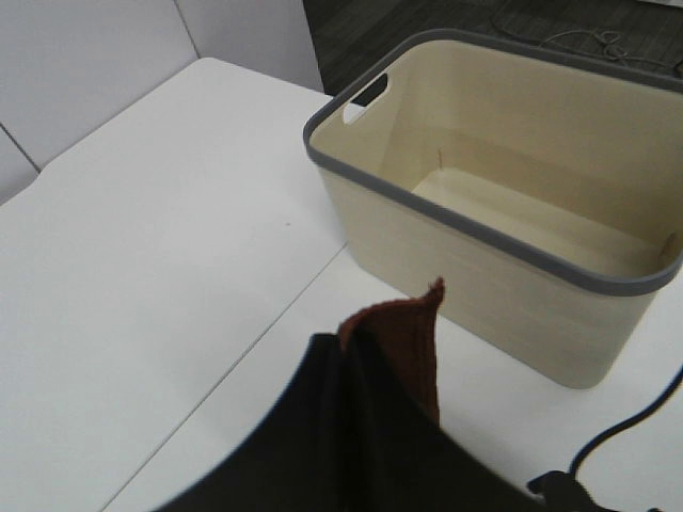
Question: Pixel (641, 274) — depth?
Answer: roughly 59.3 cm

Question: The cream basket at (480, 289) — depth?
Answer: roughly 49.4 cm

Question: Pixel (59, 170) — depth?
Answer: roughly 94.2 cm

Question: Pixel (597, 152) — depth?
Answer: roughly 58.2 cm

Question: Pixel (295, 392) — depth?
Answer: roughly 9.0 cm

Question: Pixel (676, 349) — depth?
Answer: roughly 53.2 cm

